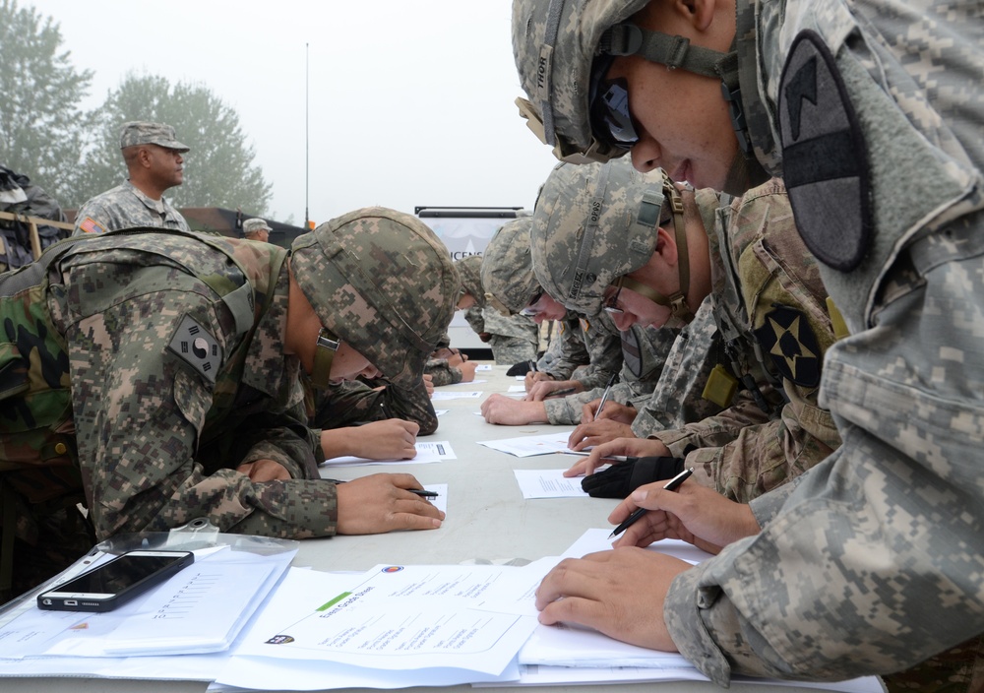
Query: Which is nearest the camera out of the black glove located at (631,475) and the black smartphone located at (114,582)? Answer in JSON.
Result: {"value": "black smartphone"}
Query: How far is the black glove located at (631,475) located from the black smartphone located at (114,582) in inches? Answer in JSON.
Result: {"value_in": 21.1}
Query: how far away is the sunglasses on helmet located at (610,107) from the camera in this shot
I need it in inches. Answer in JSON.
Result: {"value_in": 31.5}
Query: Let me know the depth of the surface at (547,6). I need it in inches. Answer in JSON.
Result: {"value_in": 31.6}
